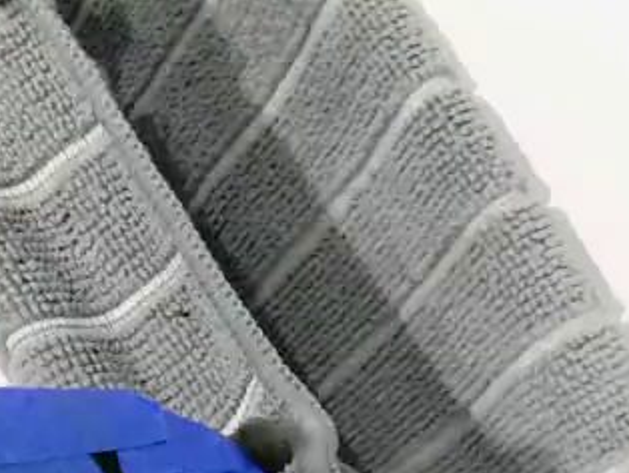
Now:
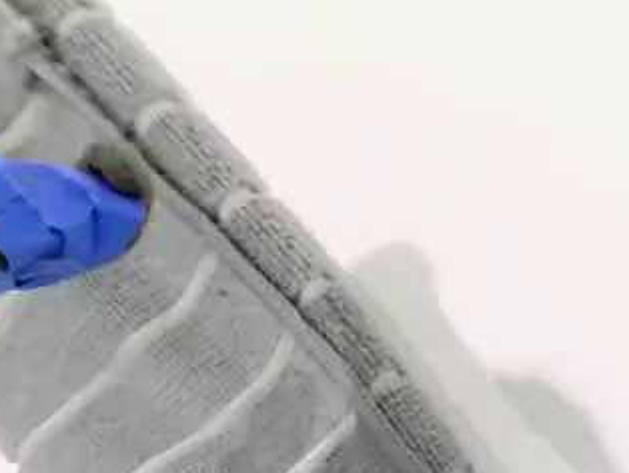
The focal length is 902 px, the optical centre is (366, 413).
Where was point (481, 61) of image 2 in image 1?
out of view
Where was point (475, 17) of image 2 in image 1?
out of view
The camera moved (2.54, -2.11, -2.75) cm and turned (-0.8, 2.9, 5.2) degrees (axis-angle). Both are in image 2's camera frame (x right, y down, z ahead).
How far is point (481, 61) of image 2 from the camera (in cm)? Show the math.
Same point in image 1: out of view, so can't triangulate
Depth ≈ 17.5 cm
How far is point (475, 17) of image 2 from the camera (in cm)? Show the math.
Same point in image 1: out of view, so can't triangulate
Depth ≈ 17.2 cm
